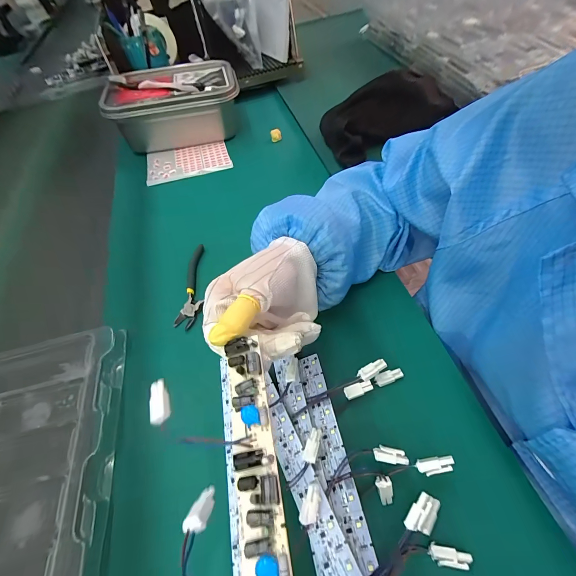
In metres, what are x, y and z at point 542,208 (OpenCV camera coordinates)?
(0.192, -0.060, 0.218)

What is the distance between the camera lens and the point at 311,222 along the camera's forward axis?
24.1 centimetres

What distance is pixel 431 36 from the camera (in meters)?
0.58

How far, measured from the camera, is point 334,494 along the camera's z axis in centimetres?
23.2

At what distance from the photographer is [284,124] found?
0.56m

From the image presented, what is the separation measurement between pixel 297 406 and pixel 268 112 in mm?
563

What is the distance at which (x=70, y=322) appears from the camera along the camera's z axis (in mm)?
468

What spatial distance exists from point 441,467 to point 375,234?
23.1 cm

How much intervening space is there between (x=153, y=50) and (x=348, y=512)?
828 millimetres

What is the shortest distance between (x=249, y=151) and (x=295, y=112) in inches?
11.25

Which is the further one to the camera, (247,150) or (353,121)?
(247,150)

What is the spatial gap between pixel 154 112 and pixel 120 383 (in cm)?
44.0

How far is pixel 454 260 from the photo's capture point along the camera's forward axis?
0.28 metres

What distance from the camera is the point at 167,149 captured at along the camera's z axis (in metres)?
0.56

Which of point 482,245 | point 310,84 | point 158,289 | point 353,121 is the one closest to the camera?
point 482,245

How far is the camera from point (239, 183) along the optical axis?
53.5 centimetres

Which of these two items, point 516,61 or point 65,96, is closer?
point 516,61

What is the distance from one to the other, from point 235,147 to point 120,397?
469 millimetres

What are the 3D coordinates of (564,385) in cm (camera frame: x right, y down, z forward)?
(17.6, 6.2, 18.4)

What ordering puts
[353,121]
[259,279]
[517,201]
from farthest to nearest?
[353,121] → [517,201] → [259,279]

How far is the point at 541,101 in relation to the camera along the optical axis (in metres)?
0.20

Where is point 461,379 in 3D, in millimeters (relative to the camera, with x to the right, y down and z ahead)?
(186, 98, 311)
